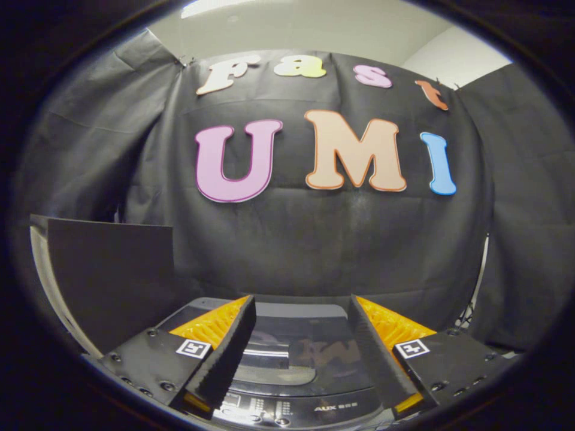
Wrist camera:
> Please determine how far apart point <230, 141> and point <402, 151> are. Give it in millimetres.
572
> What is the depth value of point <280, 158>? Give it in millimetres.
555
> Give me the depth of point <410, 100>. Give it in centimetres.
57.4
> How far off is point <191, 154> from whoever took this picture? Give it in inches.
23.8
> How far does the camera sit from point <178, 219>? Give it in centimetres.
60.6
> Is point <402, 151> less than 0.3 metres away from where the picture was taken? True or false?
false
